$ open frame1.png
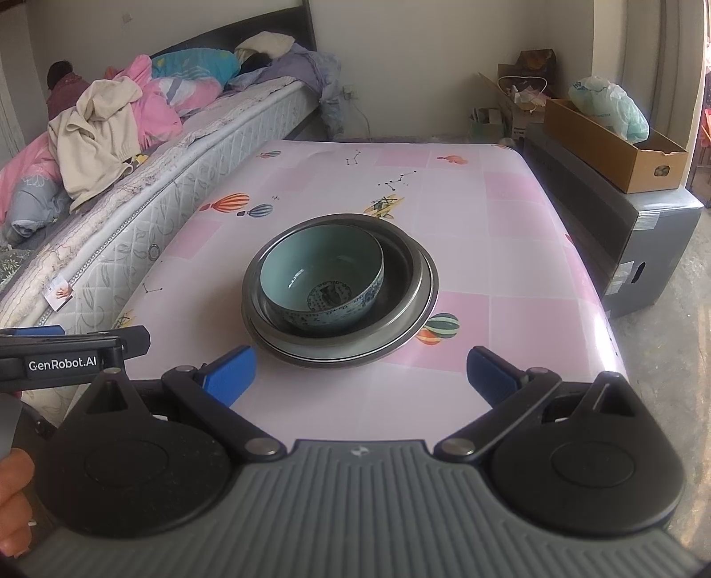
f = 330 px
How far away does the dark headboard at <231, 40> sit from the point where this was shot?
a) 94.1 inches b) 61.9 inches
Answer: b
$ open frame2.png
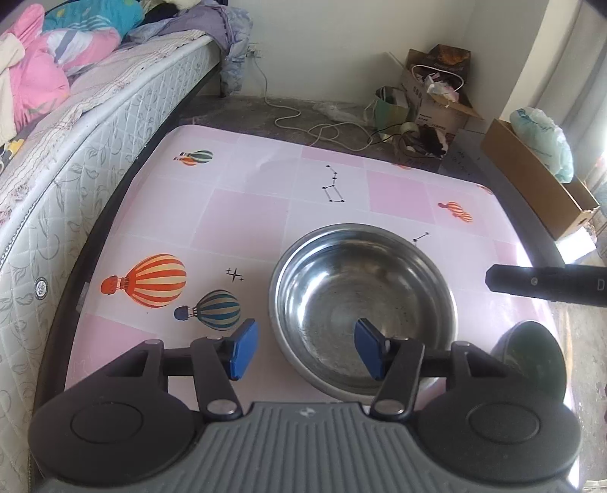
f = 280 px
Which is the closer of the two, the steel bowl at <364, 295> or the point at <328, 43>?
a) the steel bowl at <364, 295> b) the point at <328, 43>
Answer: a
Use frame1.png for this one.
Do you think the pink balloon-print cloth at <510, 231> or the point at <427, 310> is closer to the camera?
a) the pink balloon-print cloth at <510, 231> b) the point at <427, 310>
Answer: b
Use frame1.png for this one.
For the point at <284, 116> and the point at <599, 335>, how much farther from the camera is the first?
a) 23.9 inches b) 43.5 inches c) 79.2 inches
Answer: b
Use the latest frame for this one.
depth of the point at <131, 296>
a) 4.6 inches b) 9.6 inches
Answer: b
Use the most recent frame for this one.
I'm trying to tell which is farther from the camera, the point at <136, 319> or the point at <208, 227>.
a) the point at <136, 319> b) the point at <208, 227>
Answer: b
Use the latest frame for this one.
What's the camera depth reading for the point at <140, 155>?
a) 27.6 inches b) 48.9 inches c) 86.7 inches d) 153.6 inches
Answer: a
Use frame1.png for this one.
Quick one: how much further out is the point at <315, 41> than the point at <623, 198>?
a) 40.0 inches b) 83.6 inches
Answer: a
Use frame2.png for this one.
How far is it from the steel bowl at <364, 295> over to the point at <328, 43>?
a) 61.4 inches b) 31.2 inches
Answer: a
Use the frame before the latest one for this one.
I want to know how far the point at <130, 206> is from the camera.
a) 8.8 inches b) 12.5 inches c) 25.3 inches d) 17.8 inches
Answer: c
